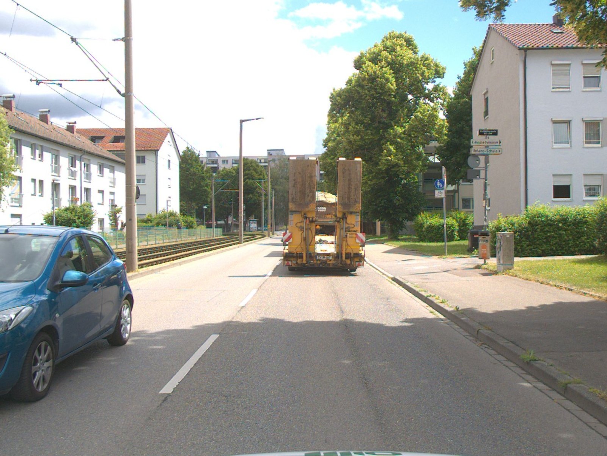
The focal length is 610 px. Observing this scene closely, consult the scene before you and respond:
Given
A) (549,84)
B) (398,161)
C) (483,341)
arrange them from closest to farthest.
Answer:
1. (483,341)
2. (549,84)
3. (398,161)

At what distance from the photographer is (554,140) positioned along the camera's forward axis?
29.5 metres

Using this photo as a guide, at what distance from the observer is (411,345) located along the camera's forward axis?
26.0 feet

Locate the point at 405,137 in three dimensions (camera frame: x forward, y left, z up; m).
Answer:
(47.80, -8.00, 6.77)

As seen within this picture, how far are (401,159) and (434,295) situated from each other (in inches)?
1387

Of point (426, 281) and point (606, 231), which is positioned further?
point (606, 231)

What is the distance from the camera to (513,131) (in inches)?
1206

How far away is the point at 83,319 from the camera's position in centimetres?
624

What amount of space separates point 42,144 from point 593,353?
5149cm

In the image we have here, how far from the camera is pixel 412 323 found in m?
9.67

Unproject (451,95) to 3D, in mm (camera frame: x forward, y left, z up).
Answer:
(54679, -13342, 11302)

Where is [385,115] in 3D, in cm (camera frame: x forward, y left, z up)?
(4978, -672, 876)

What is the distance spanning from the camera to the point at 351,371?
6.53 m

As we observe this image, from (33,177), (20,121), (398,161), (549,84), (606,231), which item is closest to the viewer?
(606,231)

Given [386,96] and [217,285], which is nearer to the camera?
[217,285]

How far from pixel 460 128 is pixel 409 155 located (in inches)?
227

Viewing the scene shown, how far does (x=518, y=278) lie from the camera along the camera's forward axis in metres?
15.0

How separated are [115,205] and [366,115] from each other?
107 feet

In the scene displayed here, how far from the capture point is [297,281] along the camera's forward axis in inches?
667

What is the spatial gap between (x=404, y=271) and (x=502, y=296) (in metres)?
8.34

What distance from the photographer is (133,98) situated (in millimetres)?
19473

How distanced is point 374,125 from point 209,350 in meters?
44.2

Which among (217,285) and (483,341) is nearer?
(483,341)
